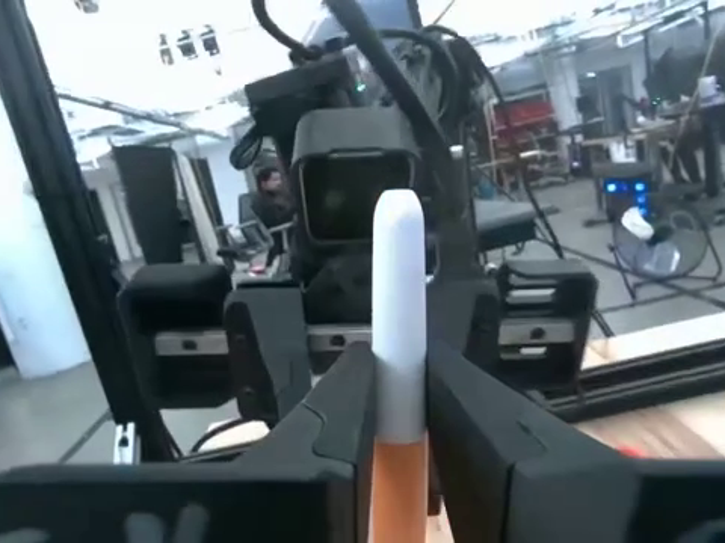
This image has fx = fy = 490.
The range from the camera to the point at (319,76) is 0.2 m.
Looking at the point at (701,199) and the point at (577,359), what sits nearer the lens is the point at (577,359).
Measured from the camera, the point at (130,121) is 4.3 m away.
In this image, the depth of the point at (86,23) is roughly 4.0 m.
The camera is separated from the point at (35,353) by 4.1 m.
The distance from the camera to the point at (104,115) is 4.2 m.
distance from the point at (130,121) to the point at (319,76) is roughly 4.7 m
